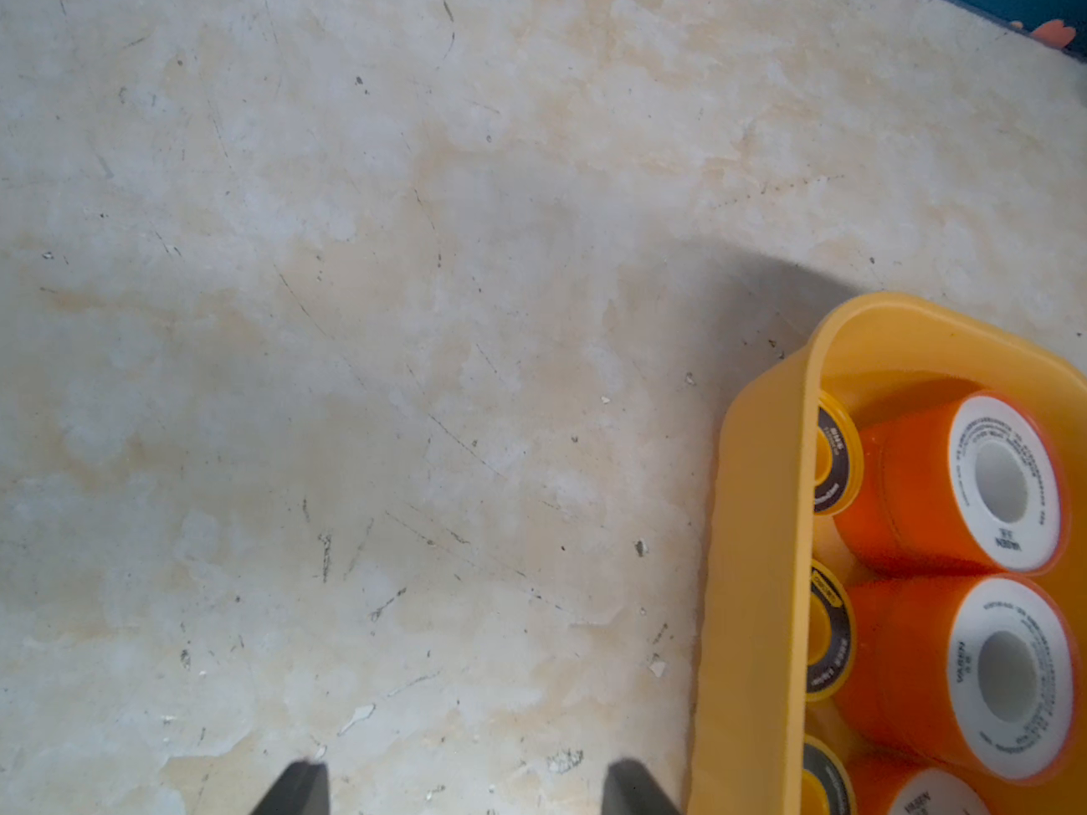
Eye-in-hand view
gripper opening for the sealing tape @ (961, 500) = 77 mm.
camera-to-sealing tape @ (961, 500) distance = 217 mm.
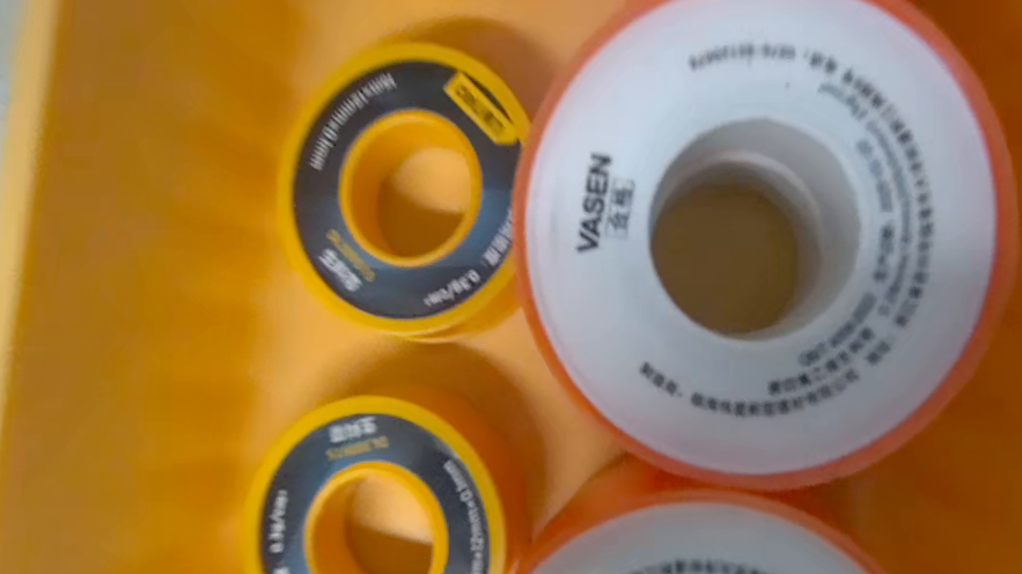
gripper opening for the white-faced sealing tape spool @ (773, 82) = 67 mm.
camera-to-white-faced sealing tape spool @ (773, 82) distance = 110 mm.
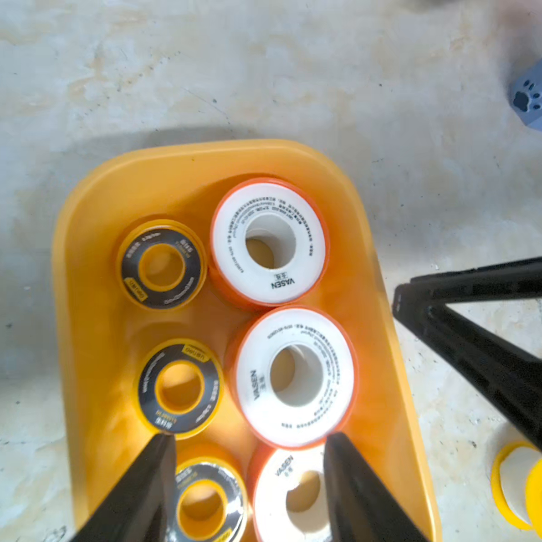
camera-to-sealing tape @ (267, 224) distance = 185 mm.
